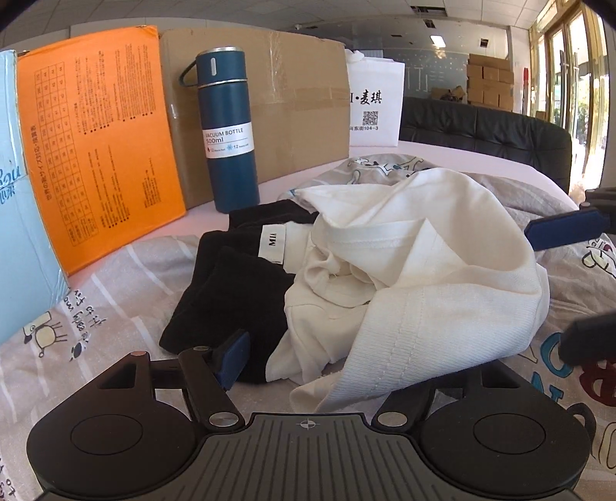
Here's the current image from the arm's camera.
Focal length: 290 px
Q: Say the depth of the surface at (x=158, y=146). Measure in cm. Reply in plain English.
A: Somewhere near 30.6 centimetres.
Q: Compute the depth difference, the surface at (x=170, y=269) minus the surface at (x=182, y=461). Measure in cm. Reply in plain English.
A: Something like 18.6 centimetres.
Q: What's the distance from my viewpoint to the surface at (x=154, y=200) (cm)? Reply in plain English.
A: Depth: 32.8 centimetres.
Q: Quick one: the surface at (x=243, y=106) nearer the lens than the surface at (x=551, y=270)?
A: No.
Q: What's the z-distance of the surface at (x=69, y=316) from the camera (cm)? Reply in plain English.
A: The surface at (x=69, y=316) sits about 19.1 centimetres away.
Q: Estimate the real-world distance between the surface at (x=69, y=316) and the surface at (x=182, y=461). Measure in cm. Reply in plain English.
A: Roughly 24.2 centimetres.
